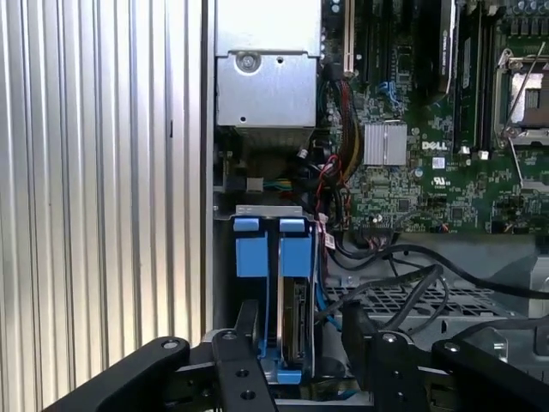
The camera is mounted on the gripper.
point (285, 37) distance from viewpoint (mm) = 209
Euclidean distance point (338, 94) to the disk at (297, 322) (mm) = 186
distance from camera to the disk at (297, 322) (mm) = 235
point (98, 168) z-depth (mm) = 384
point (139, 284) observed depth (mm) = 389
